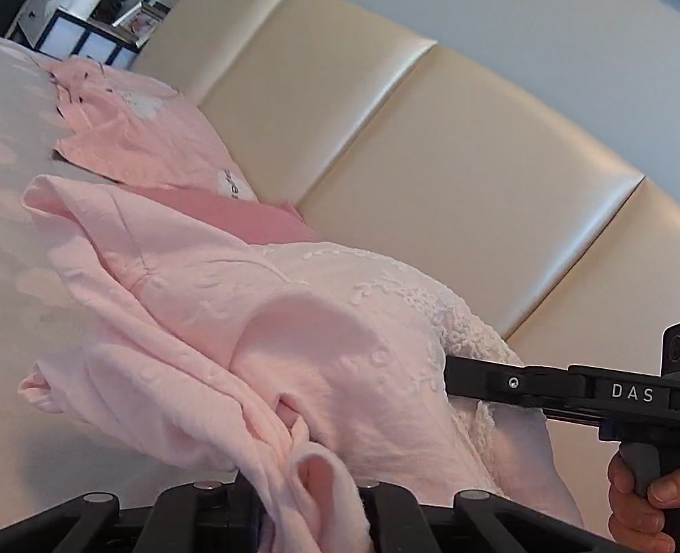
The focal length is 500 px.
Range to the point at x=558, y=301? 69.7 centimetres
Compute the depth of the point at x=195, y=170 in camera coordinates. 84.5 centimetres
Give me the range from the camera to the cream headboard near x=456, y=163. 81.8 centimetres
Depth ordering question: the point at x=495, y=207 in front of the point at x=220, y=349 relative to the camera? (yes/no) no
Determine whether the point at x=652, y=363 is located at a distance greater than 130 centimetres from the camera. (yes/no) no
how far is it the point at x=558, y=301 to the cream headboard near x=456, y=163 28.0 centimetres
